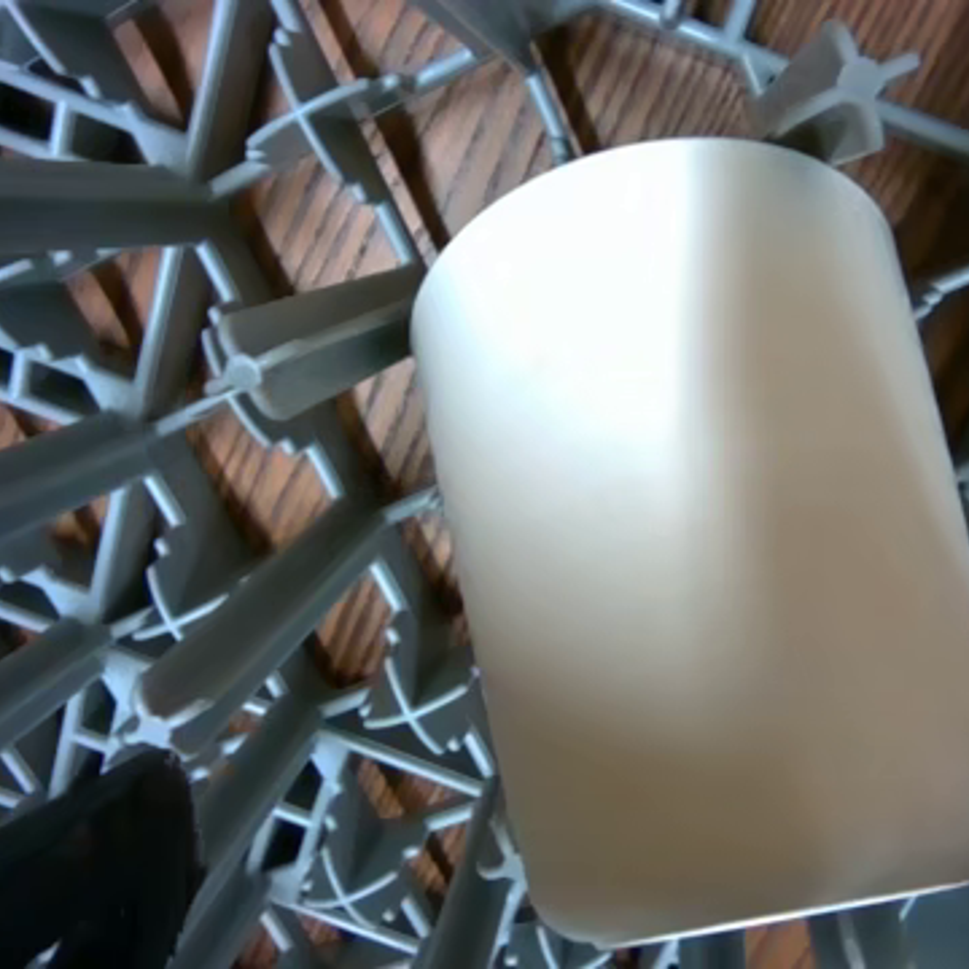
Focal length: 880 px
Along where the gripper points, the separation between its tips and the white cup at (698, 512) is 1.0 centimeters.
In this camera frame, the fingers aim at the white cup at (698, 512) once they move up.
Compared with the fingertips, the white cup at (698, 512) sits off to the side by 0.9 centimeters right.
